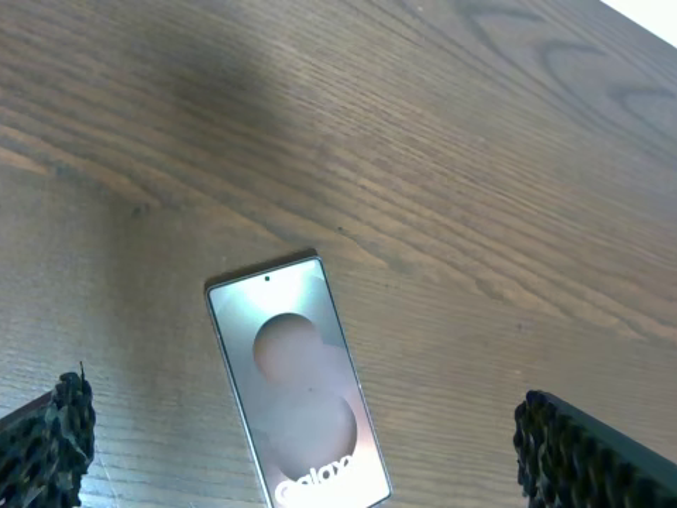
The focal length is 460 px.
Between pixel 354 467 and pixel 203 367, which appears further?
pixel 354 467

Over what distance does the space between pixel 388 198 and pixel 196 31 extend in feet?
0.574

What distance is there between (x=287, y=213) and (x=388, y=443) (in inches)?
6.71

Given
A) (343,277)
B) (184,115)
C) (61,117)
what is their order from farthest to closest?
(343,277), (184,115), (61,117)

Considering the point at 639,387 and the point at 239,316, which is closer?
the point at 239,316

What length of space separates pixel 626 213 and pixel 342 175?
1.032 ft

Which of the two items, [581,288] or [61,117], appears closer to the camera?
[61,117]

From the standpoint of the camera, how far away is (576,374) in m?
0.399

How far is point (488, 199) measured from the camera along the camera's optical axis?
38.7 centimetres

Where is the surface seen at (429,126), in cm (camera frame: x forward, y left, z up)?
(37.3, -7.3, 10.3)

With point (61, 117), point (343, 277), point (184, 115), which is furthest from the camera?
point (343, 277)

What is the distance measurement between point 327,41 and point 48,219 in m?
0.229

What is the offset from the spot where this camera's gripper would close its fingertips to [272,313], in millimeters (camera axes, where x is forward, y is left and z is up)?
(187, 35, -3)

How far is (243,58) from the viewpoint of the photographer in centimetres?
31.1

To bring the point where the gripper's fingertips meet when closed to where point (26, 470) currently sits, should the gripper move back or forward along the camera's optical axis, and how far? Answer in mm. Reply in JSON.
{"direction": "back", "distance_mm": 21}

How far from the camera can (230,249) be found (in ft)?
0.940

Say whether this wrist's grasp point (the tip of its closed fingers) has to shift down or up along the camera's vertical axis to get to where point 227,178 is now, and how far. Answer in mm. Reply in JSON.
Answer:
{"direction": "up", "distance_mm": 83}

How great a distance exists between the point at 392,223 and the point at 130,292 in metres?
0.186

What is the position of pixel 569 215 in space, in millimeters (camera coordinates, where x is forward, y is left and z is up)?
(428, -210, 35)

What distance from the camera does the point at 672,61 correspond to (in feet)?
1.803

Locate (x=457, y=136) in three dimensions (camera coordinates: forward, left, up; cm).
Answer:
(38.4, -9.8, 9.7)

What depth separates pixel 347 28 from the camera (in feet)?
1.158

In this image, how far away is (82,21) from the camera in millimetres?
268

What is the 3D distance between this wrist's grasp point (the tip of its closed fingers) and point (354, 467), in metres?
0.221

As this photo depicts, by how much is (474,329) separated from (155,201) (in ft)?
0.819

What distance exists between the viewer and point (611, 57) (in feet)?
1.633

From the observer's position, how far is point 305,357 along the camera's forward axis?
0.942 ft
